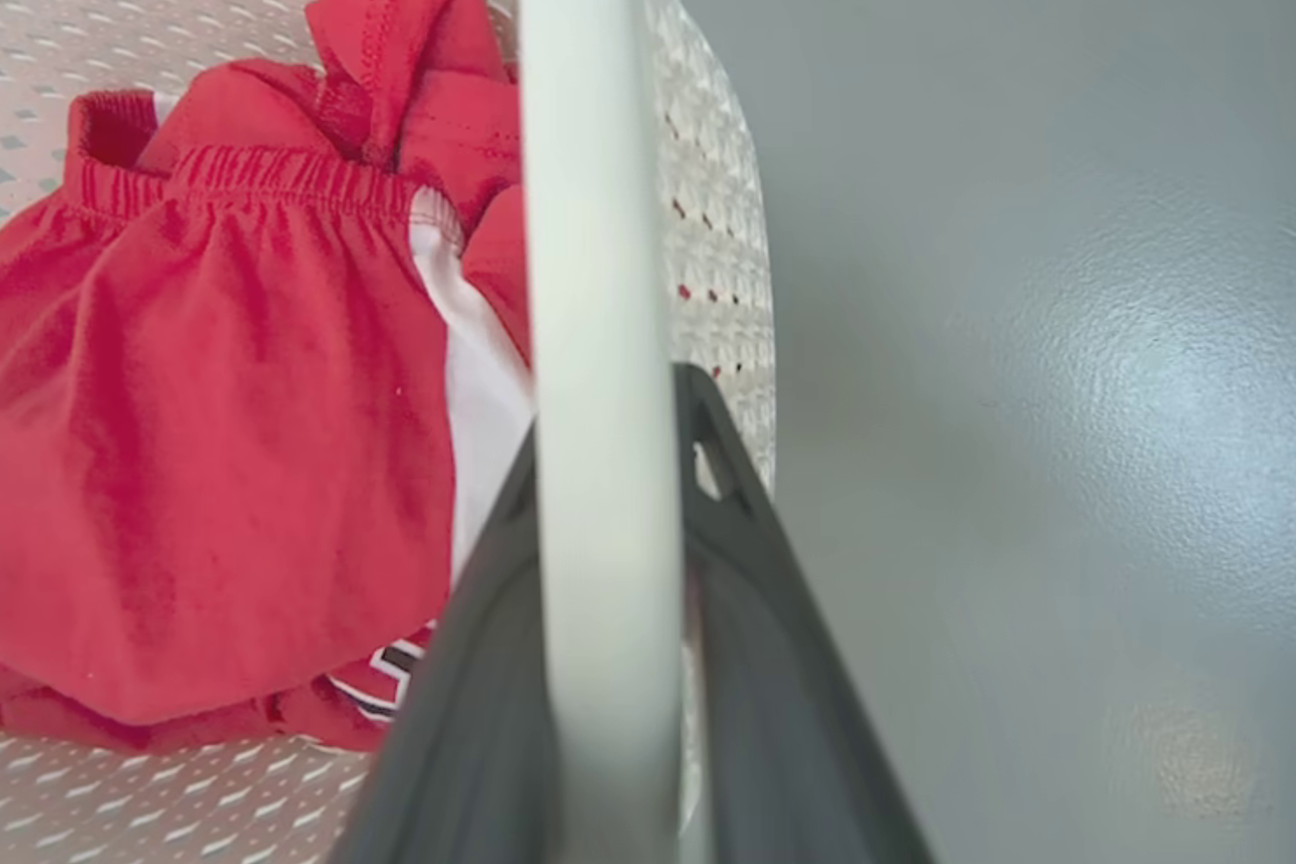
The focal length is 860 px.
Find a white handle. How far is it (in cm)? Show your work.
Location: (585, 74)
Opposite edges: (538, 406), (673, 401)
Size in pixels = √((673 − 538)² + (406 − 401)²) = 135 px
Real size ≈ 1.1 cm
Distance = focal length × real size ÷ size in pixels = 860 × 1.1 ÷ 135 = 7.0 cm
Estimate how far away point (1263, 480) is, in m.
0.170
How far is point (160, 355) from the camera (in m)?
0.178
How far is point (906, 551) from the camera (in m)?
0.197
